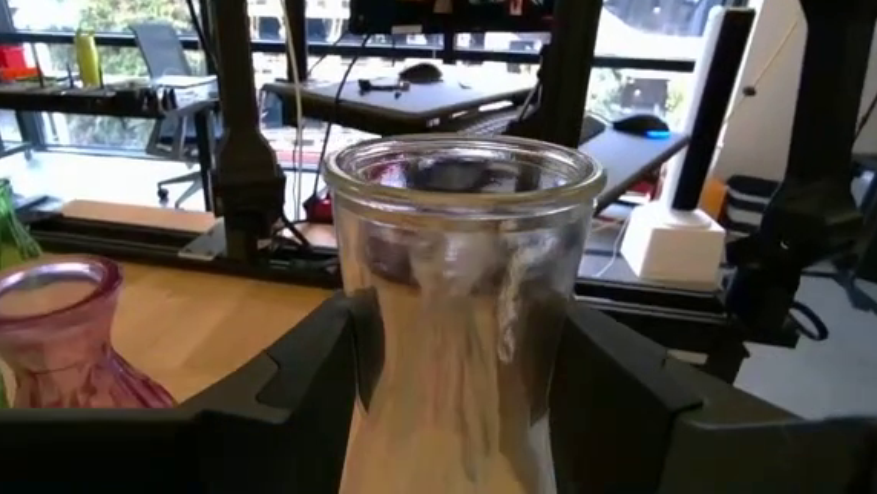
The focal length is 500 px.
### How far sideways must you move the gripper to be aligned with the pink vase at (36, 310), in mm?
About 107 mm to the left.

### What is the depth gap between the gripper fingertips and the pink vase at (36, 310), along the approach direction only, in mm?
18 mm or so.

